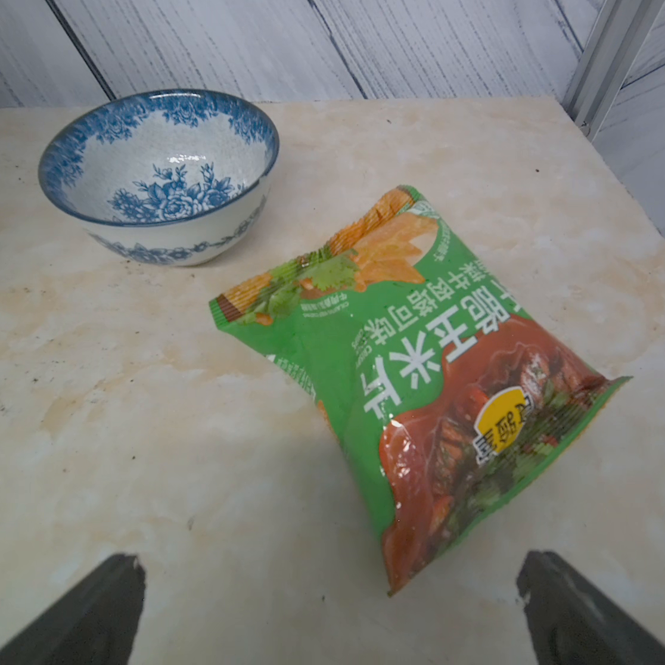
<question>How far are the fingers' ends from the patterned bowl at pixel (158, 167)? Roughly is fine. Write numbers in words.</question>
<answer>two hundred thirty-seven millimetres</answer>
